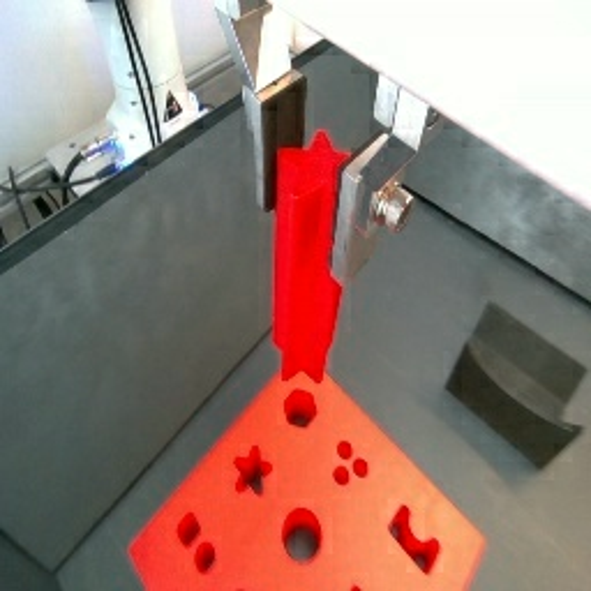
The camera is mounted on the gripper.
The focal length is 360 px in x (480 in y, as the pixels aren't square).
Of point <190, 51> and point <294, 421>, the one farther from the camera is point <190, 51>.
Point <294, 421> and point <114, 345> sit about 8.4 inches from each other.
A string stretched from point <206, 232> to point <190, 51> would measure 27.7 inches.
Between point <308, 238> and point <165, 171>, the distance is 12.9 inches.
